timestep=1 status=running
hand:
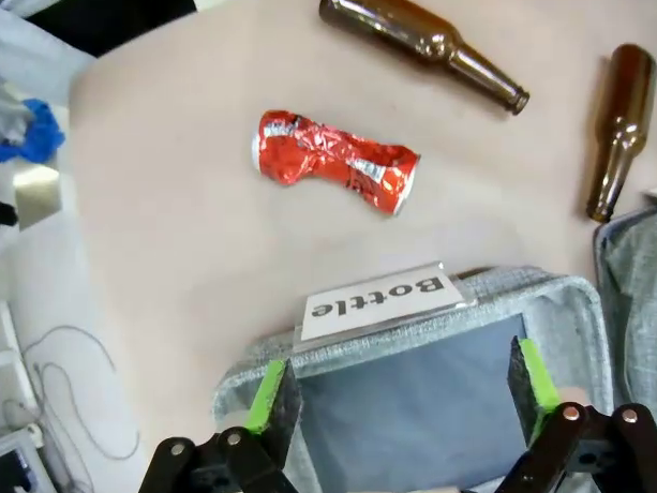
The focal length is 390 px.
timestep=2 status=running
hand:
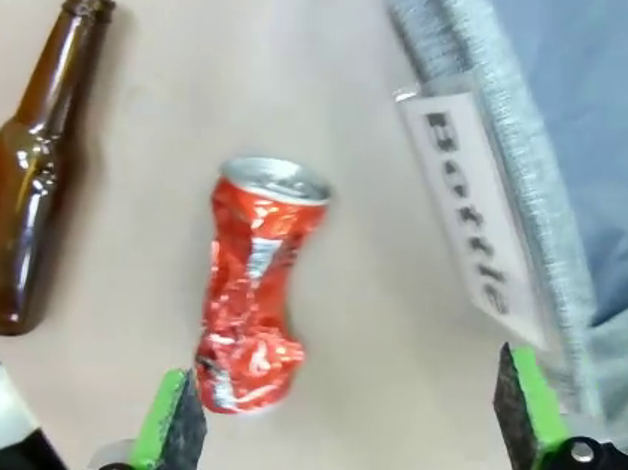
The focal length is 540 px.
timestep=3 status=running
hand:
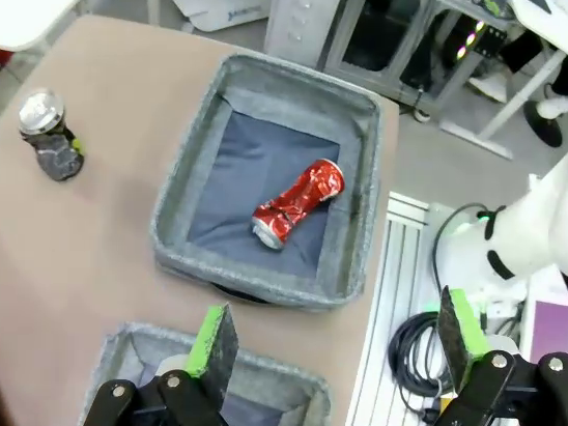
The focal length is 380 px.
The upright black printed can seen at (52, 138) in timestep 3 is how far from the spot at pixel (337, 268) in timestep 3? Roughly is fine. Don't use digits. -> thirty-seven centimetres
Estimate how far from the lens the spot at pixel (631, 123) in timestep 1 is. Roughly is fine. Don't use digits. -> twenty-six centimetres
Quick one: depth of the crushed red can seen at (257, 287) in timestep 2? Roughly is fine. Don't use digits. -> twenty-four centimetres
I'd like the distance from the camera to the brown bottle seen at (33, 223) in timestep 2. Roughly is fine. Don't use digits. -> twenty-five centimetres
